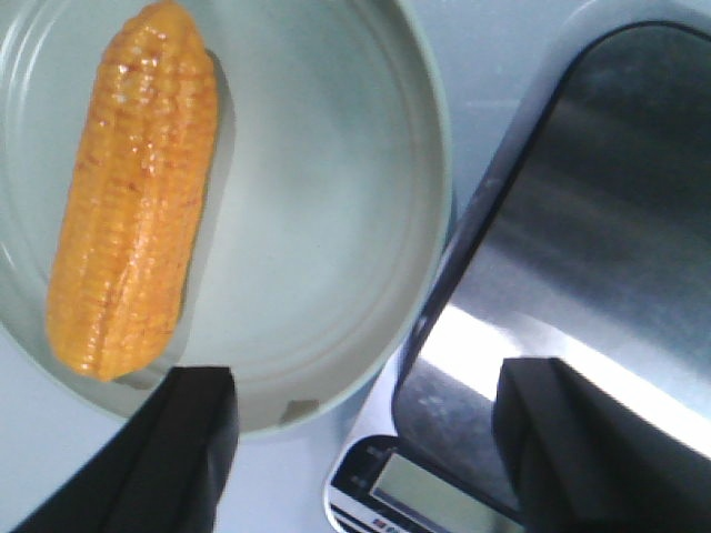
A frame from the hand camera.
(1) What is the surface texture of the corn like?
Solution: It is bumpy, with rows of kernels.
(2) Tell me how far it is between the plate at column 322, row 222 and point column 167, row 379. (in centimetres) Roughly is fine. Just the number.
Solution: 10
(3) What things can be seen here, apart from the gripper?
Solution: A corn cob on a round plate and a scale with a small display are in view.
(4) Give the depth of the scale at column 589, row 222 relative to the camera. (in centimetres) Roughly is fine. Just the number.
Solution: 15
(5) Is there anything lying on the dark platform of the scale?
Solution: No, the dark platform of the scale has nothing lying on it.
